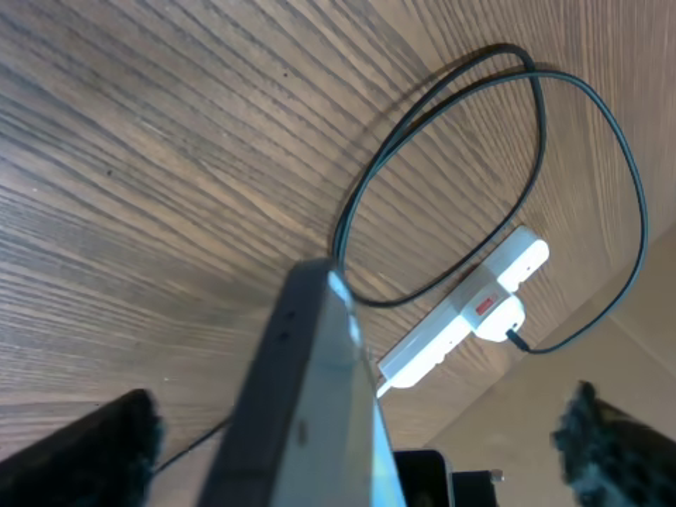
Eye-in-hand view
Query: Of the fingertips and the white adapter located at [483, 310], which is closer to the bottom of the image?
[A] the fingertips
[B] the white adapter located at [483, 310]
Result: [A]
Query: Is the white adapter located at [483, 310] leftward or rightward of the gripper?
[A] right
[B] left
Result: [A]
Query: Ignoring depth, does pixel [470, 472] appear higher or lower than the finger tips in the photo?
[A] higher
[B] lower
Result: [B]
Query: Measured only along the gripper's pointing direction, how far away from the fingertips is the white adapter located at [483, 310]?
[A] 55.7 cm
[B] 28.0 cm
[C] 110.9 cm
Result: [B]
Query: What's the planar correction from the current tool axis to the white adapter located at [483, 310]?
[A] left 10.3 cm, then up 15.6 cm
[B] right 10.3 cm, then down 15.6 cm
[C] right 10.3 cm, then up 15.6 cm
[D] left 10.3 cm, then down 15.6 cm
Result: [B]
